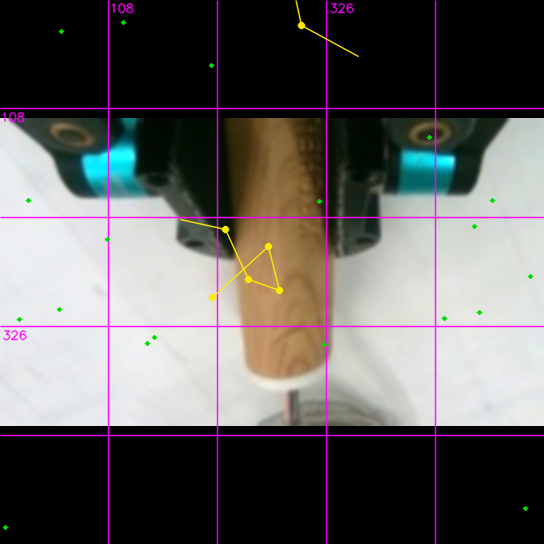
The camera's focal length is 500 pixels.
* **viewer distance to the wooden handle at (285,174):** 84 mm
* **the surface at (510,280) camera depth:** 125 mm
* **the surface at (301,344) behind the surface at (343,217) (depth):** 21 mm
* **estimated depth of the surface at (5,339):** 146 mm
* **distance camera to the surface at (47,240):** 129 mm
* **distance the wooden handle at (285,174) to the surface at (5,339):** 102 mm
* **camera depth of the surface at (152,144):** 68 mm
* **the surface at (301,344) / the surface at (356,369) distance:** 47 mm
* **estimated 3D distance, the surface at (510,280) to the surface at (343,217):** 68 mm
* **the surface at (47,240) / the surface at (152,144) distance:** 73 mm
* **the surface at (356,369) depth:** 143 mm
